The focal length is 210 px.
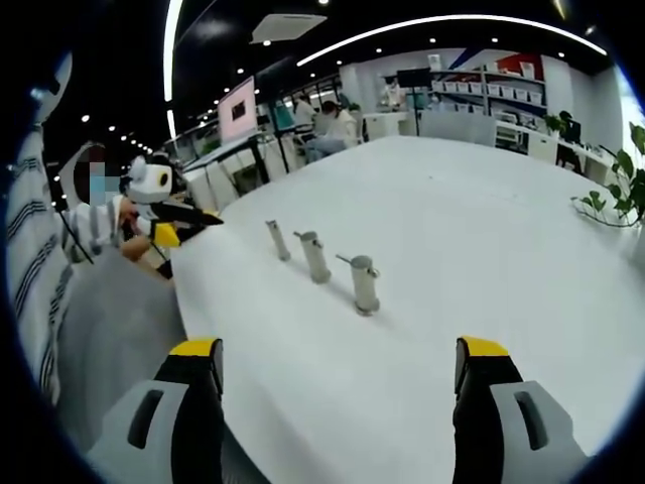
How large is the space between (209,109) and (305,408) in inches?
237.53

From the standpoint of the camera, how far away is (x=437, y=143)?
0.789 m

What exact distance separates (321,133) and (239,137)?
7.072 ft

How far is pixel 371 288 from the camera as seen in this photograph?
19.7 centimetres

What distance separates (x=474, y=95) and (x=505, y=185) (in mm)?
4815

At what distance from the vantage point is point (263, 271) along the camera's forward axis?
307 mm

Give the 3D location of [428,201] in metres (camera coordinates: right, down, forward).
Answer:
(0.187, -0.089, 0.380)

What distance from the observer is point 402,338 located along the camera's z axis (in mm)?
183

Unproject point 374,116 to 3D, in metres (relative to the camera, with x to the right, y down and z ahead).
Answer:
(0.659, -2.055, 2.884)

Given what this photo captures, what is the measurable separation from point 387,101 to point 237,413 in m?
5.207

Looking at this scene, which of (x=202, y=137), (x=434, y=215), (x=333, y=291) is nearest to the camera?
(x=333, y=291)

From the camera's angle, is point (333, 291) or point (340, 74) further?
point (340, 74)

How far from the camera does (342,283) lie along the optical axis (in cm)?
25.9

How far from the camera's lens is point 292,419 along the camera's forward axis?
0.135 m

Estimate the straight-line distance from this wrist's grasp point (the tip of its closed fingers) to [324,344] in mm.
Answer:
79

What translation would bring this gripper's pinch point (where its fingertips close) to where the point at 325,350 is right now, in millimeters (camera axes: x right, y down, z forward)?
(-11, 38, 64)

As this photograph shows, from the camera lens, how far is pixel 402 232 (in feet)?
1.041

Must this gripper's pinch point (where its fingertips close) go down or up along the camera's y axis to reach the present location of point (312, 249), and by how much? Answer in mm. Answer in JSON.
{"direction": "up", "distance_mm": 59}

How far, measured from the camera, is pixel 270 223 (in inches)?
11.33

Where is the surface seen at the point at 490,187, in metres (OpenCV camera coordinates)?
(0.369, -0.140, 0.388)

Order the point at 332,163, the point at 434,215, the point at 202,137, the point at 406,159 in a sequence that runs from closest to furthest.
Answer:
the point at 434,215
the point at 406,159
the point at 332,163
the point at 202,137

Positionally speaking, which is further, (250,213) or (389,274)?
(250,213)

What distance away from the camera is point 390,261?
0.891 feet

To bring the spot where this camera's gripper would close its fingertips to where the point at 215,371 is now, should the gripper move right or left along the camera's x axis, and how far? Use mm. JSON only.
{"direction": "left", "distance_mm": 54}

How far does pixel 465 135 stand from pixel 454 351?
41.44 inches

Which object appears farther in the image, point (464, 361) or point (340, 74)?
point (340, 74)

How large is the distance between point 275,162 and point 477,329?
7.338ft
